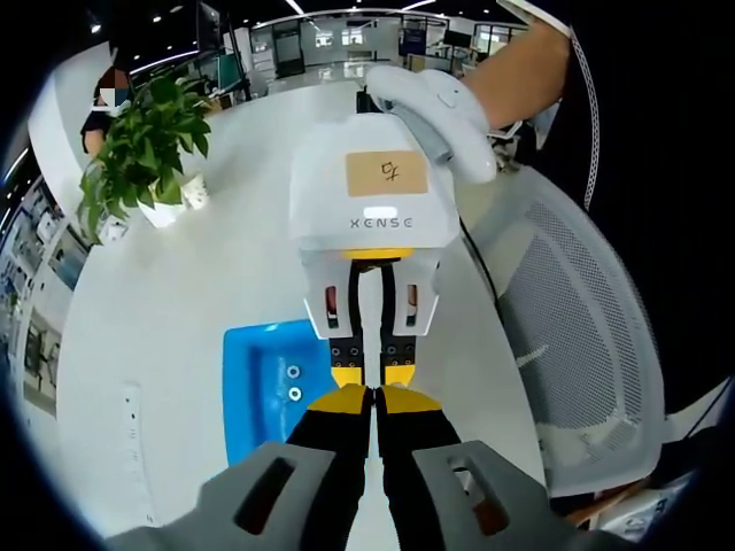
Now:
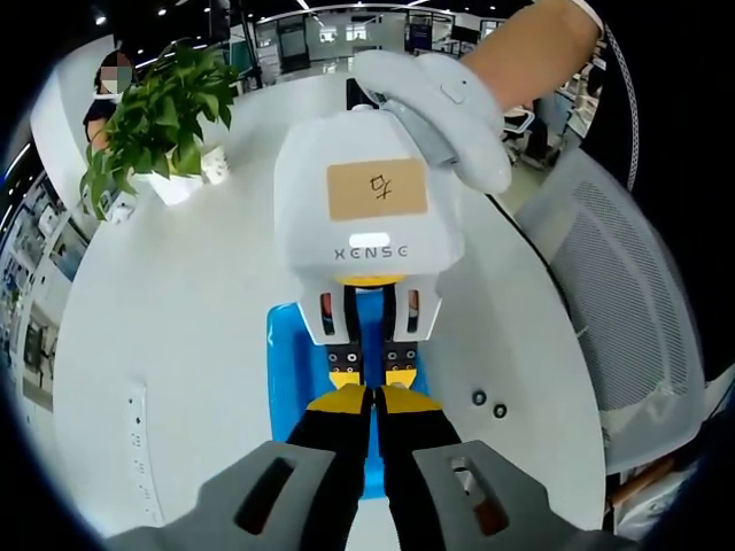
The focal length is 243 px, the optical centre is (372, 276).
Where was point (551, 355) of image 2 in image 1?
[483, 379]
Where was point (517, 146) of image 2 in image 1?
[506, 151]
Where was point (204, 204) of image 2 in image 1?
[189, 227]
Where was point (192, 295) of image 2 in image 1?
[176, 314]
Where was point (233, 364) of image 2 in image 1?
[206, 372]
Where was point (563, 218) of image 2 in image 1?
[514, 240]
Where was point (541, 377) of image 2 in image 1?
[468, 400]
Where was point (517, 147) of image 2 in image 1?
[506, 153]
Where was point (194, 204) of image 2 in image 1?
[180, 227]
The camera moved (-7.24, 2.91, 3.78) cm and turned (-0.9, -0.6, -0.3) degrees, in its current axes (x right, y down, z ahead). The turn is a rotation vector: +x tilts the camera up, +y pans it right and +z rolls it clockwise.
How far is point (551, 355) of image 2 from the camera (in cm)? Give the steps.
Match in image 1: (483, 379)
Lens distortion: too large to triangulate
Estimated depth ≈ 21.4 cm
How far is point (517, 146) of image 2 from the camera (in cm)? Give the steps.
Match in image 1: (506, 151)
Lens distortion: too large to triangulate
Estimated depth ≈ 175.1 cm
